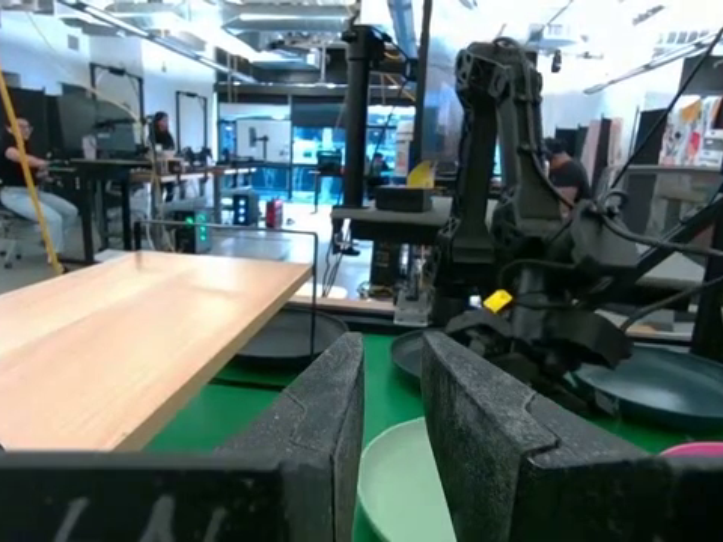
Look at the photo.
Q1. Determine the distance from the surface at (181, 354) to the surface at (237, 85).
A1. approx. 223.7 inches

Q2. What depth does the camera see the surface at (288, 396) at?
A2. approx. 2.9 inches

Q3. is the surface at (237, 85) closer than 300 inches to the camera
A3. yes

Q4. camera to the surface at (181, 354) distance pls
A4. approx. 11.5 inches

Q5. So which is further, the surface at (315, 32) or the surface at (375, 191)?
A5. the surface at (315, 32)

